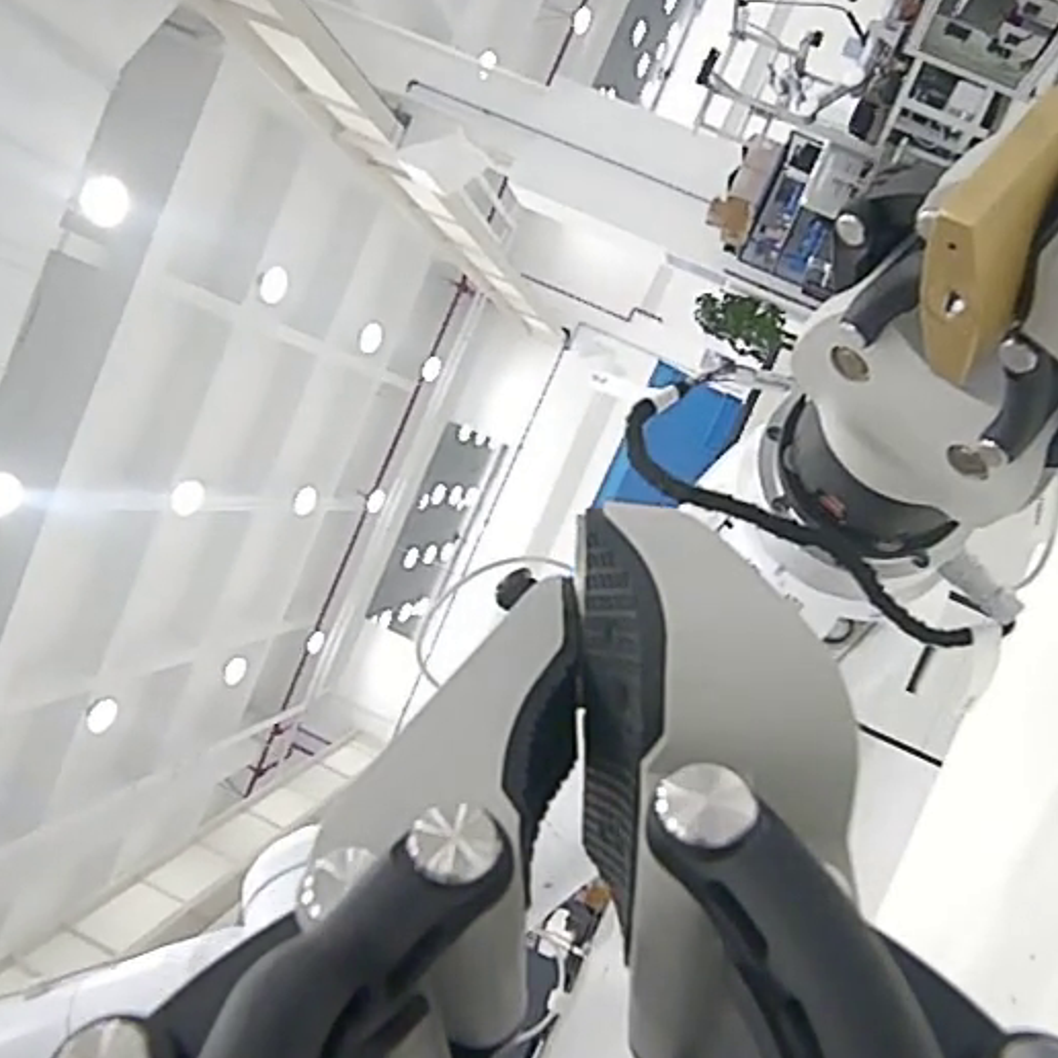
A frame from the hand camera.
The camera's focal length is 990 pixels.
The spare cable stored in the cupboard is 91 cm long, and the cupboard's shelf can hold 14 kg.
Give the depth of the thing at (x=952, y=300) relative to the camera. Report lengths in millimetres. 180 millimetres
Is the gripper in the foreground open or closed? Closed, or nearly so
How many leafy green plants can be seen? There is one leafy green plant.
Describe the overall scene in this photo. A robot gripper with grey and black fingers fills the foreground of a bright indoor space, seen at a tilt. Another robotic arm with a gripper is on the right, near a green plant and a blue surface. Round lights dot the pale ceiling on the left, and cluttered shelves or racks stand at the upper right.
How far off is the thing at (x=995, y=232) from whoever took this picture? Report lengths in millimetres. 166 millimetres
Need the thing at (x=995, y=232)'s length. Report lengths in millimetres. 47 millimetres
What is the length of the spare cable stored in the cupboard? The spare cable is 91 cm long.
